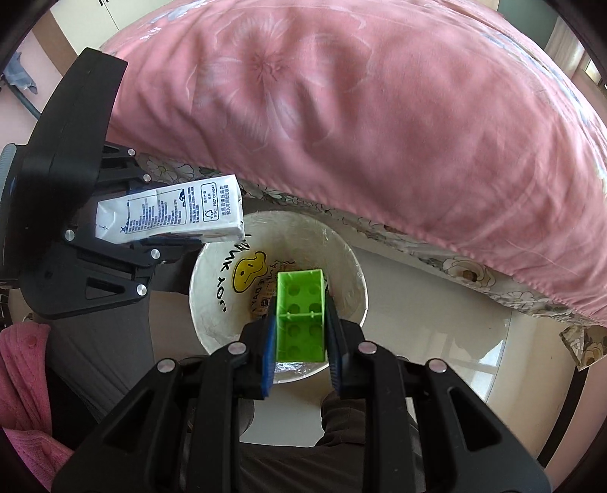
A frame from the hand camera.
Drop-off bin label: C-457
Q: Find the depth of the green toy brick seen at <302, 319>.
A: about 10.2cm
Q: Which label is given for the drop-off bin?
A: The drop-off bin's label is C-457.
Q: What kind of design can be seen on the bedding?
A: The bedding has a pattern of large, pale outlined flowers.
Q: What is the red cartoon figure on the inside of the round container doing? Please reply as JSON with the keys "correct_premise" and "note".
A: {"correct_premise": false, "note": "The cartoon figure inside the container is yellow, not red."}
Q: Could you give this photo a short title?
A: Gripper work beside a bed
